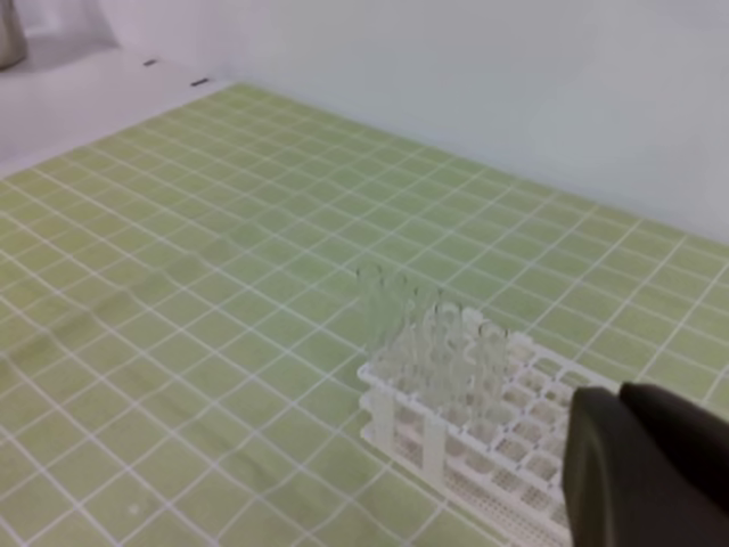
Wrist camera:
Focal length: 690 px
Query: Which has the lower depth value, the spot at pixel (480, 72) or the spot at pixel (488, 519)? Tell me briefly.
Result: The spot at pixel (488, 519) is closer.
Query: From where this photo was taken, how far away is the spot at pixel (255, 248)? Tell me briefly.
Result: 70.7 cm from the camera.
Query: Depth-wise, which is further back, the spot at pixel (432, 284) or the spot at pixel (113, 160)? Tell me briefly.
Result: That would be the spot at pixel (113, 160).
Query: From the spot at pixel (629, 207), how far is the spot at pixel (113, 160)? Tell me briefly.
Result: Estimated: 62.0 cm.
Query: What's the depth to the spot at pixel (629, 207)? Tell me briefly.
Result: 74.7 cm from the camera.
